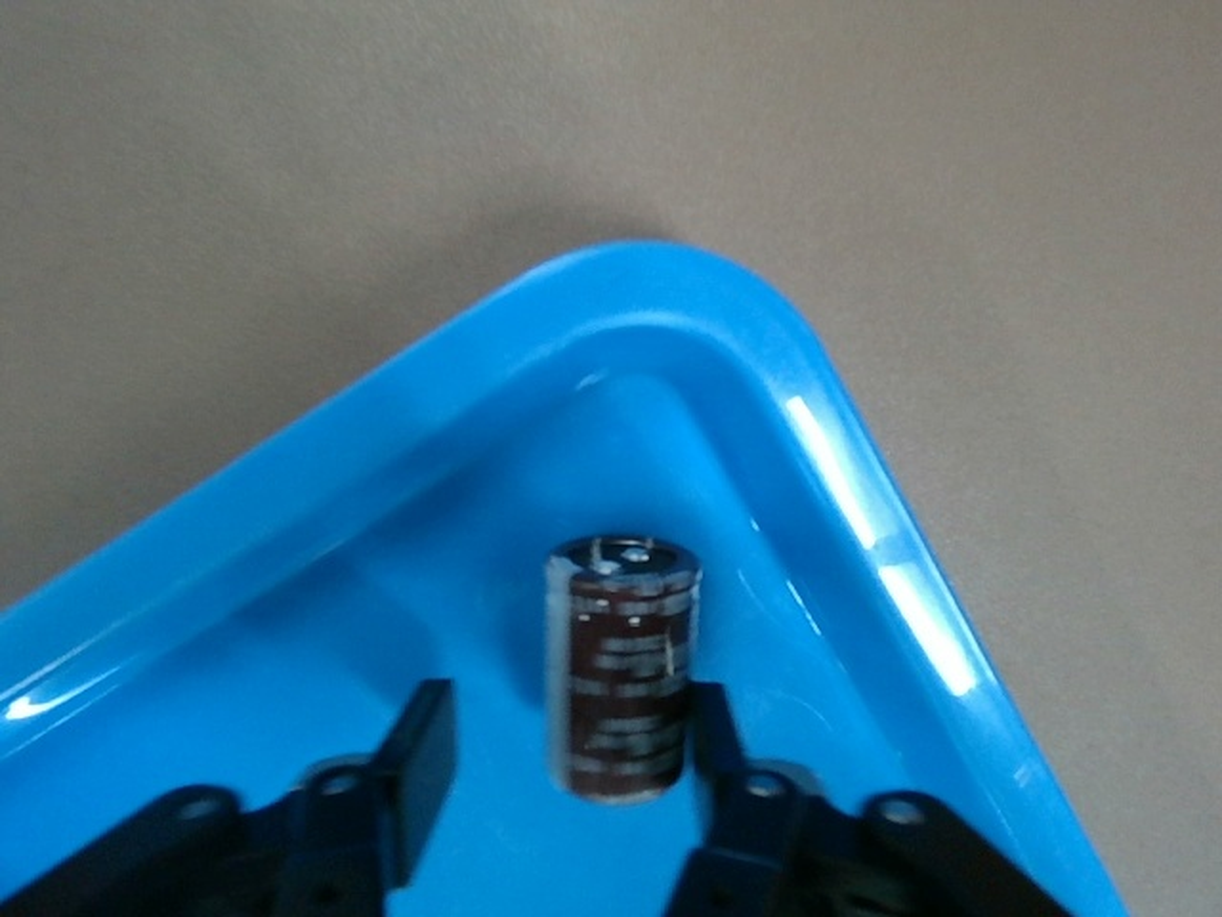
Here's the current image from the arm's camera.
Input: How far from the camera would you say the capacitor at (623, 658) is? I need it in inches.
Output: Close to 5.2in.
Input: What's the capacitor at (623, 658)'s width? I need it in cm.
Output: That'd be about 2.7cm.
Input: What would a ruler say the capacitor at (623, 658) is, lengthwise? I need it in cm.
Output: I make the capacitor at (623, 658) about 5.0cm.
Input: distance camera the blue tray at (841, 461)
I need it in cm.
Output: The blue tray at (841, 461) sits about 12.5cm away.
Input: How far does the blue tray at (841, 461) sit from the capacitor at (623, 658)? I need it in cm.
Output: Looks like 5.1cm.
